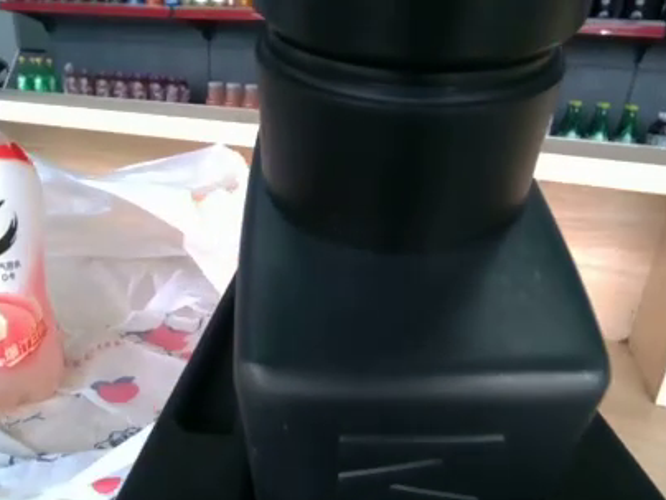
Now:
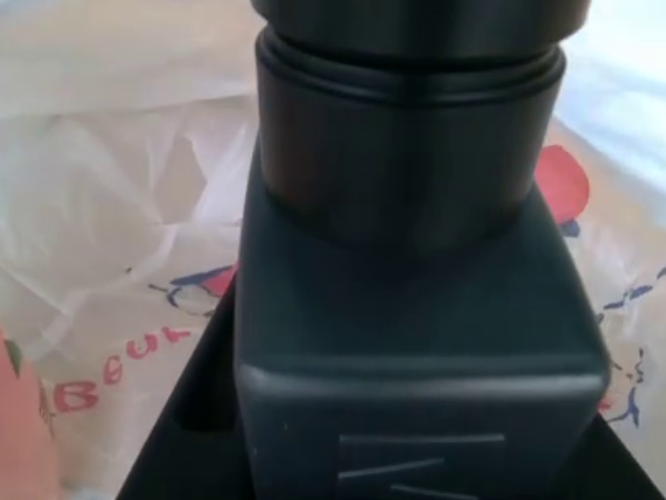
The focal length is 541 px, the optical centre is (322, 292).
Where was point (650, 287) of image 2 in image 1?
hidden
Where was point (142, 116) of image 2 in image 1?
[131, 259]
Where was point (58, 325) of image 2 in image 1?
[69, 337]
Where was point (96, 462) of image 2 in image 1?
[69, 377]
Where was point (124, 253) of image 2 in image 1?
[106, 316]
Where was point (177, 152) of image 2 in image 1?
[144, 277]
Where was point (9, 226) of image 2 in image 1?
[59, 300]
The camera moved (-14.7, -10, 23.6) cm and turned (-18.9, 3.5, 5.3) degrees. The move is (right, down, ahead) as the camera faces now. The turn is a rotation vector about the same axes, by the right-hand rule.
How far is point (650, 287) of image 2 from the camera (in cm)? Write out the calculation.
In image 1: hidden, so can't triangulate
Depth ≈ 14.2 cm
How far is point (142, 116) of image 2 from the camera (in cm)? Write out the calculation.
In image 1: (131, 259)
Lens distortion: small
Corrected for the turn = (131, 259) rotated by (18.9, -3.5, -5.3) degrees = (66, 88)
Parallax in x = 66 - 142 = -76 px
Pixels from centre = 66 - 322 = -256 px
Depth = (focal length * move right - pixels from centre * move ahead) / parallax = (541 * (-14.7) - (-256) * 23.6) / (-76) = (-7952.7 - (-6041.6)) / (-76) = -1911.1 / (-76) = 25.1 cm
